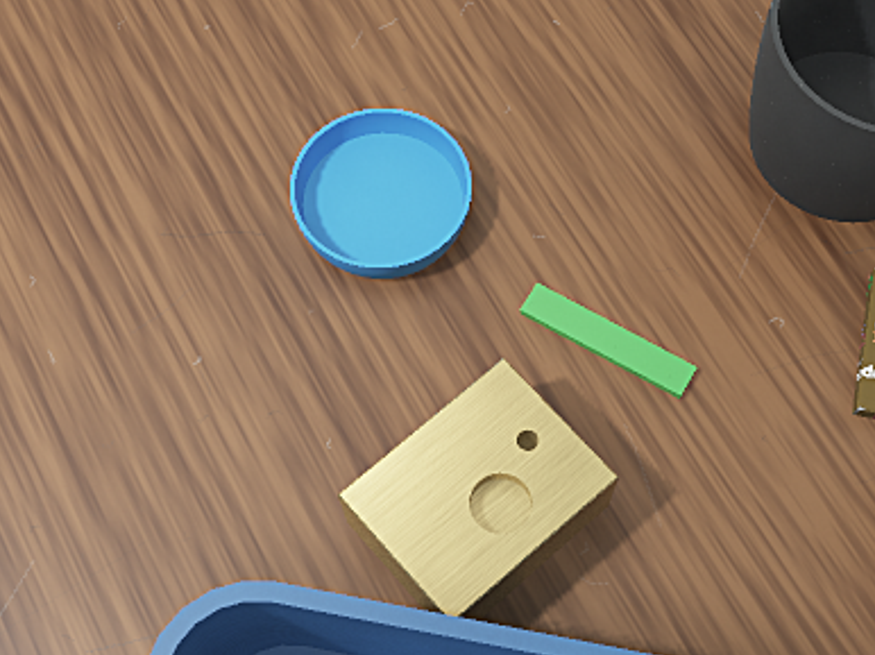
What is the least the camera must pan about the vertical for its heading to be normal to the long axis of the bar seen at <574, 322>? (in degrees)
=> 31
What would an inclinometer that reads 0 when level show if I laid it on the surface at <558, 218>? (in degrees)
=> 0
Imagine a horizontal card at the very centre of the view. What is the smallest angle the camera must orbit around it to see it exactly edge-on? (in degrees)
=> 66
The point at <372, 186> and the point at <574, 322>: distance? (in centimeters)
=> 8.7
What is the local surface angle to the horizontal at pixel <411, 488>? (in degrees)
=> 0
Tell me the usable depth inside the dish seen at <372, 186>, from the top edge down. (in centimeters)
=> 1.1
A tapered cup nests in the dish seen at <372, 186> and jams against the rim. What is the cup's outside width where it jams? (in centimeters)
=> 5.9
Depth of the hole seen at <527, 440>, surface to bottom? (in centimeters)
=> 1.0
